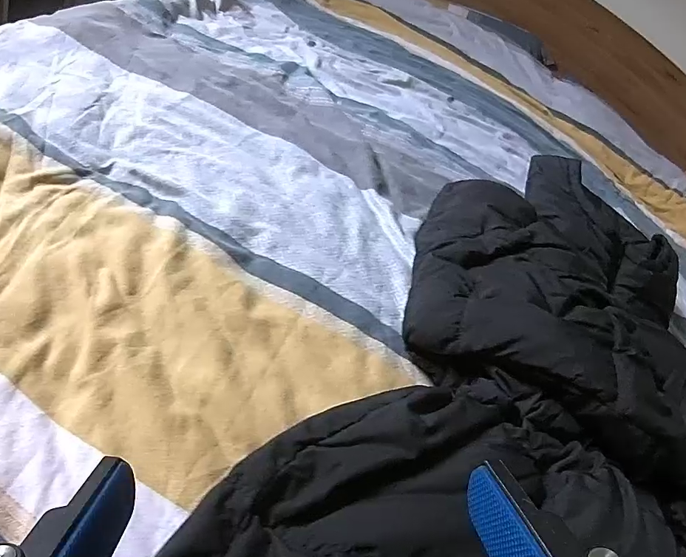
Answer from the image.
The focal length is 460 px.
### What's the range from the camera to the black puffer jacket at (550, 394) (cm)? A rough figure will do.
28

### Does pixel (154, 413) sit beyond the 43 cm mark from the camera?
No

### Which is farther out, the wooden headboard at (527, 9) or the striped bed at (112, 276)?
wooden headboard

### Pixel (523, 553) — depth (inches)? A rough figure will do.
3

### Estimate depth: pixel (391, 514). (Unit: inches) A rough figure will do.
8

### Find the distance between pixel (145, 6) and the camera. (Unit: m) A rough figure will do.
0.64

